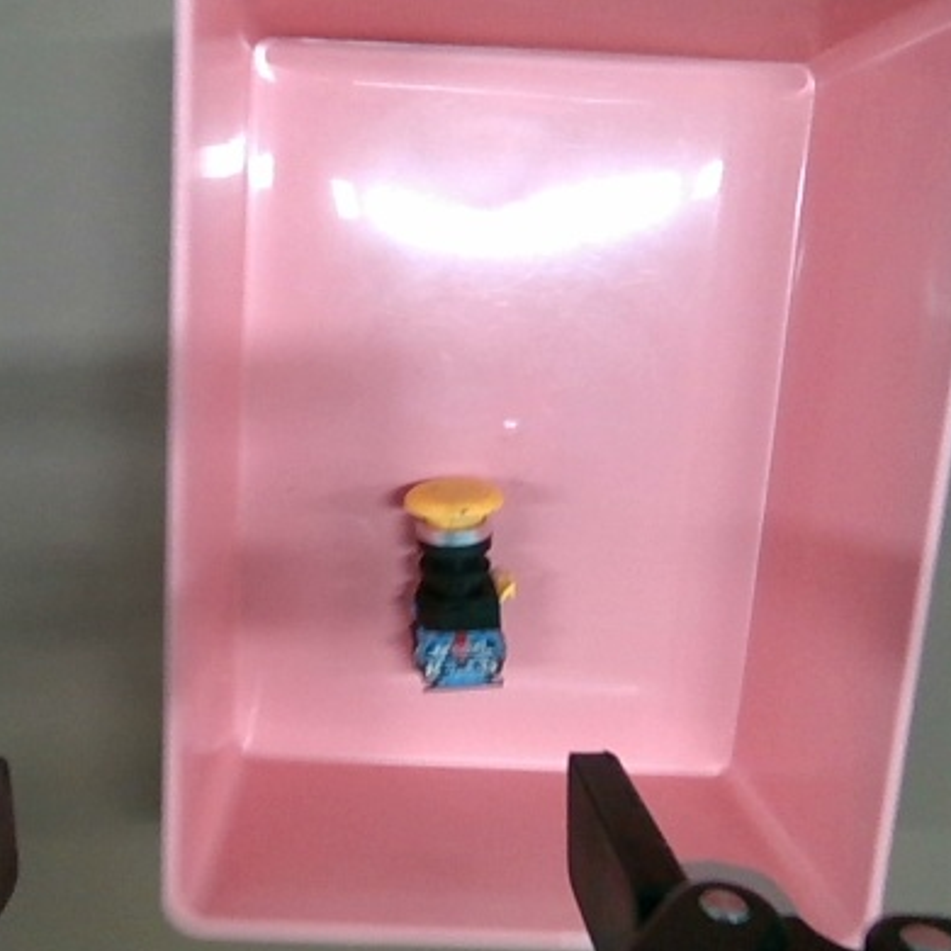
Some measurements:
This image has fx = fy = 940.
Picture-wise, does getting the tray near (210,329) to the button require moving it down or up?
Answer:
Down
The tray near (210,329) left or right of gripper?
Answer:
Left
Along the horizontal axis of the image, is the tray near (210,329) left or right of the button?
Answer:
Left
